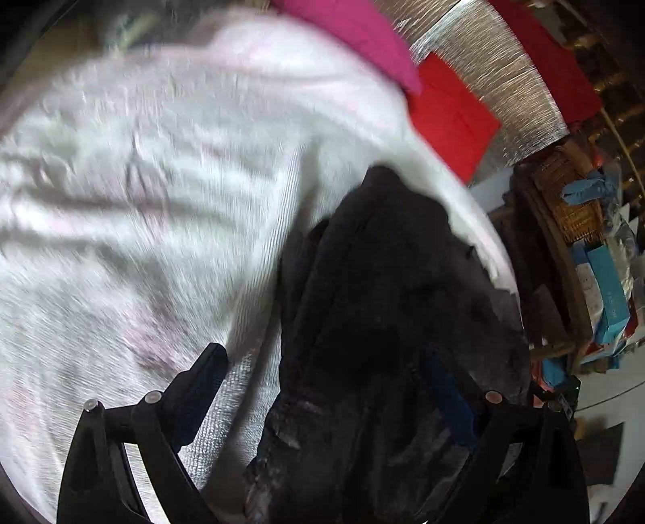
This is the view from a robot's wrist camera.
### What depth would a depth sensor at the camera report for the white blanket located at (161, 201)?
Approx. 142 mm.

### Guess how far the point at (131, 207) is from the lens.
Approx. 127 mm.

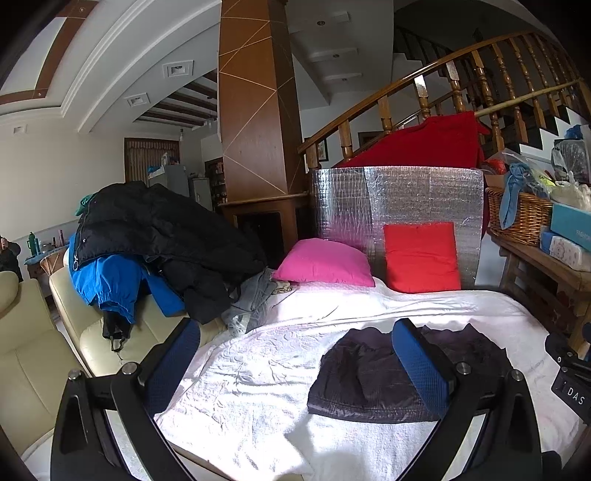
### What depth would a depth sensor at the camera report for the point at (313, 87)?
Approx. 3212 mm.

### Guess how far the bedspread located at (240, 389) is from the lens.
Approx. 525 mm.

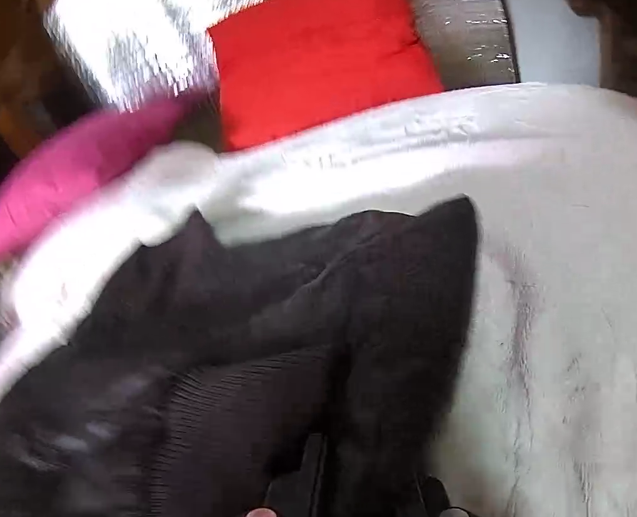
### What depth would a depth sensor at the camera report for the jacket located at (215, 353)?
Approx. 189 mm.

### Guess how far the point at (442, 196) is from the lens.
Approx. 282 mm.

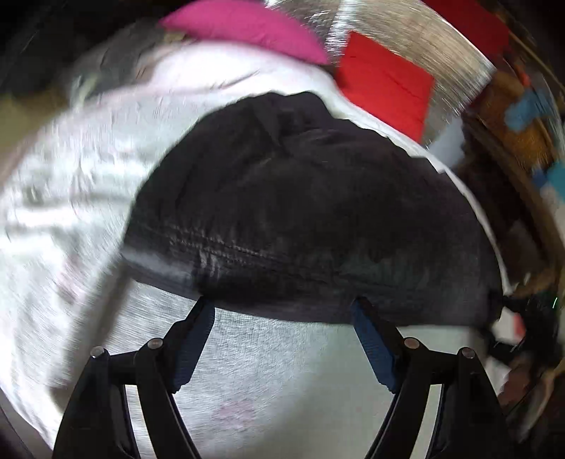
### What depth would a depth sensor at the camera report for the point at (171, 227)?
Approx. 112 mm.

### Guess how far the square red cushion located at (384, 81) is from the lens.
Approx. 561 mm.

